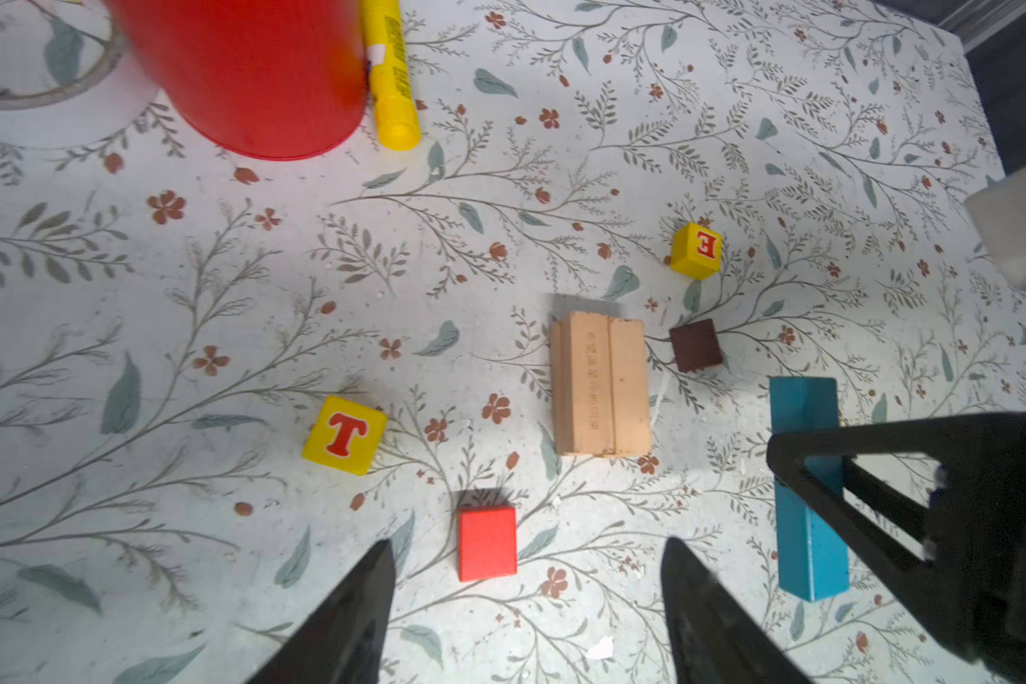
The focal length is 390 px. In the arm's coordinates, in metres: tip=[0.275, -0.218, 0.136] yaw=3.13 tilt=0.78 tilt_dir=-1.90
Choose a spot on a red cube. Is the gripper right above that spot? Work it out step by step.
Red cube: pixel (487, 542)
Where the gripper would land: (456, 504)
Error right in the picture ≈ 0.015 m
Error up in the picture ≈ -0.016 m
Picture right, in the arm's axes = (cos(yaw), sin(yaw)) = (cos(3.13), sin(3.13)) = (-1.000, 0.012)
Picture up, in the arm's axes = (-sin(yaw), cos(yaw)) = (-0.012, -1.000)
Move = error right × picture right + error up × picture up = 0.015 × (-1.000, 0.012) + (-0.016) × (-0.012, -1.000) = (-0.015, 0.016) m
Goal = tip + move = (0.275, -0.218) + (-0.015, 0.016) = (0.260, -0.202) m
Length of the move = √((-0.015)² + 0.016²) = 0.022 m
Lined up (within 0.02 m)? 0.022 ≥ 0.02, so no
